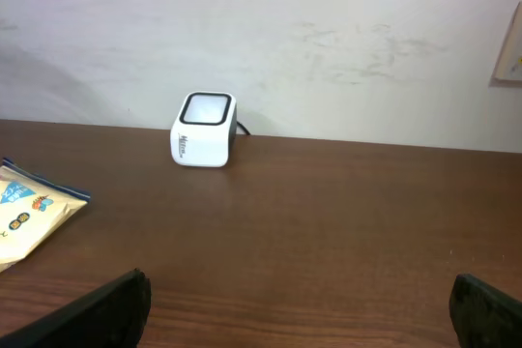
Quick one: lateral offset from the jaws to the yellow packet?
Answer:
11.3 inches left
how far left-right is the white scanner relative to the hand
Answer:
5.8 inches left
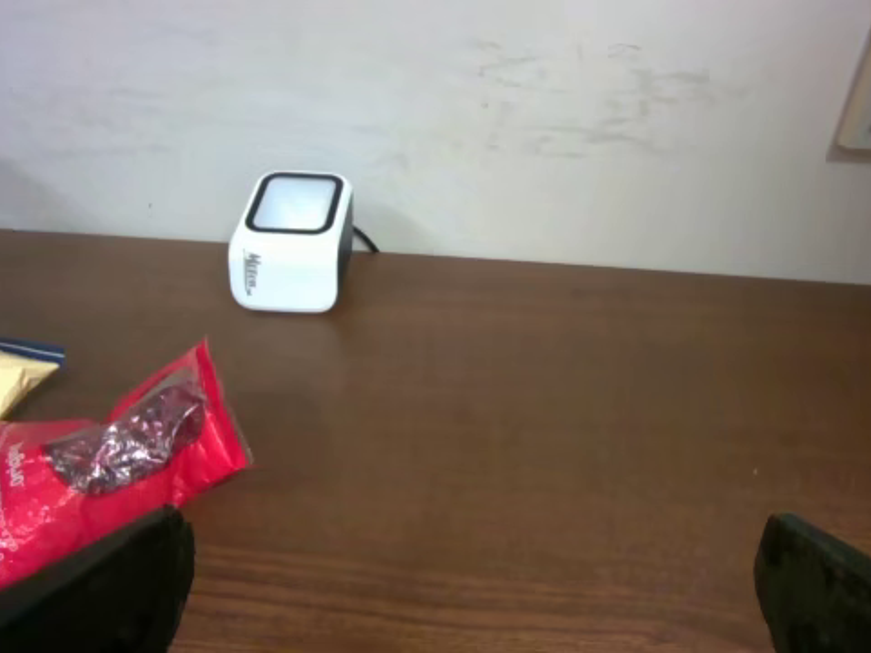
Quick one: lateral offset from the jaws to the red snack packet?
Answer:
8.2 inches left
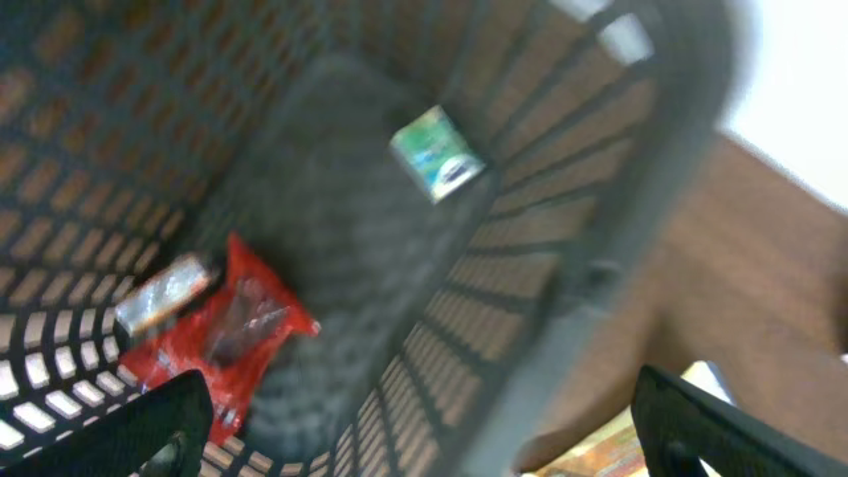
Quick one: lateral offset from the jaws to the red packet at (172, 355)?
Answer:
8.3 inches left
